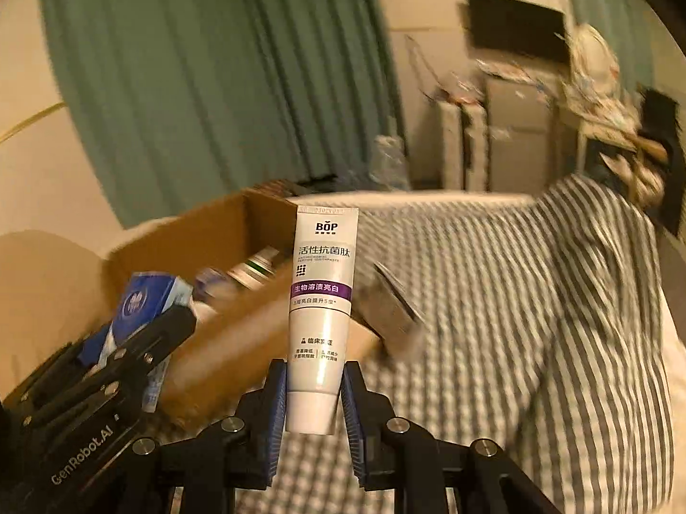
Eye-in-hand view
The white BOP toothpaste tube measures 2.6cm across.
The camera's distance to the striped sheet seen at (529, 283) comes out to 35.2cm.
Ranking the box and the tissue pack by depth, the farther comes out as the box.
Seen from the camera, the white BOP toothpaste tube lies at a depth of 12.4cm.
